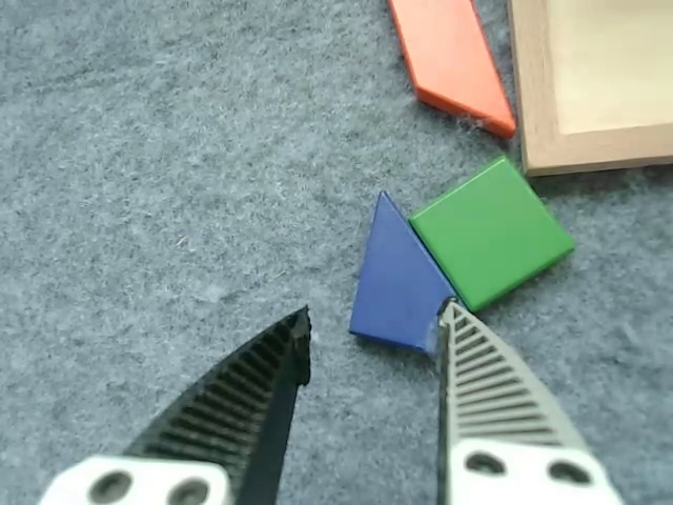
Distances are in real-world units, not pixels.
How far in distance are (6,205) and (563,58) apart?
219mm

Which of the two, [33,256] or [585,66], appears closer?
[585,66]

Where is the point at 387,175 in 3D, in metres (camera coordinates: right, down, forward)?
(0.017, -0.026, 0.161)

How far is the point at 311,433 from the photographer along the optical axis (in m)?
0.154

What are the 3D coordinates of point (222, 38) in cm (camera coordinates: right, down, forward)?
(-4.4, -8.4, 18.6)

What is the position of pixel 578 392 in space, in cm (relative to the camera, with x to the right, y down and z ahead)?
(7.0, 4.0, 13.7)

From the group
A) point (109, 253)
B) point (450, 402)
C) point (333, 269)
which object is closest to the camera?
point (450, 402)

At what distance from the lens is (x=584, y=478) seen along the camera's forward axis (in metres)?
0.070

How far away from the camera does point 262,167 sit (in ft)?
0.567

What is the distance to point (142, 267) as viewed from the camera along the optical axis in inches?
7.03

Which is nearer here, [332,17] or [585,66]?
[585,66]

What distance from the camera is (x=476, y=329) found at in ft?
0.359

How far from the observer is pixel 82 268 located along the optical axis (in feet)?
0.608

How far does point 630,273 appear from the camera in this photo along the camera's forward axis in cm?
13.9

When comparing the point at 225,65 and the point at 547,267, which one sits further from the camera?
the point at 225,65

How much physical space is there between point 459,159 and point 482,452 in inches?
4.12

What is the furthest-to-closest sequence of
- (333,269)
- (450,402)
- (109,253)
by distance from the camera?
(109,253)
(333,269)
(450,402)

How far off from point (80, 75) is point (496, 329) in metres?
0.192

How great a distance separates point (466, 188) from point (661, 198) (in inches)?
2.23

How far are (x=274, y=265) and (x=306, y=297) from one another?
1.6 cm

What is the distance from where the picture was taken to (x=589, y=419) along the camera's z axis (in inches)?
5.34

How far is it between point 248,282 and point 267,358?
6.3cm

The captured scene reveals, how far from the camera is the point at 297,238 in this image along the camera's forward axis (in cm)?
16.5
